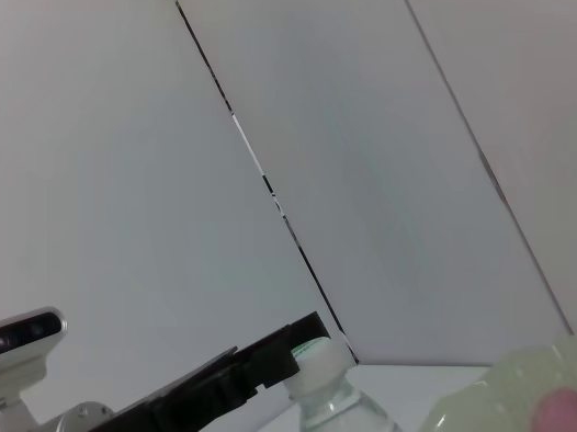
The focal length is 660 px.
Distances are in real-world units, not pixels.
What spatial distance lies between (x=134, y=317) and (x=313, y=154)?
0.303m

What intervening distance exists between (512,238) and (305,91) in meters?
0.282

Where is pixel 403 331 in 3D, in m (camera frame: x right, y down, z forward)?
(0.138, 0.139, 0.800)

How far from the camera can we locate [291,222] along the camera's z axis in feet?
2.955

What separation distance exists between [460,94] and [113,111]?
0.459 meters

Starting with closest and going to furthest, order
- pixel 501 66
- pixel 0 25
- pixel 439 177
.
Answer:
pixel 501 66
pixel 439 177
pixel 0 25

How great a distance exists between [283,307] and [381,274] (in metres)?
0.178

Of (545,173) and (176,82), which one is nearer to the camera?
(545,173)

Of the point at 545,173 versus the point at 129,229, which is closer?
the point at 545,173

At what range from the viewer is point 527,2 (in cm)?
47.2

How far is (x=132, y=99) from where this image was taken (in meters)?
0.845

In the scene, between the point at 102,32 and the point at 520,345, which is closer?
the point at 520,345

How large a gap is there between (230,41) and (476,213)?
1.258ft

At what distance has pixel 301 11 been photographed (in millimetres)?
678

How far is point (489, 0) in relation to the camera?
495mm

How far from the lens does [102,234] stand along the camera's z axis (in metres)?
0.825

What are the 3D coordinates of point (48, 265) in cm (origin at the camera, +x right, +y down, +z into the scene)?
(-28.6, 5.9, 80.2)

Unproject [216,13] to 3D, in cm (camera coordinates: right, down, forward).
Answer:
(-8.8, -24.7, 81.1)

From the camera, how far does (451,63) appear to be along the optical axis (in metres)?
0.550

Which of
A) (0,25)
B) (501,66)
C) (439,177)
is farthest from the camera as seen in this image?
(0,25)

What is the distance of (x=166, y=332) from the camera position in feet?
2.781

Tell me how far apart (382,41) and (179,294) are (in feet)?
1.400

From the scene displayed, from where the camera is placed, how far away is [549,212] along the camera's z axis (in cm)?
54.0
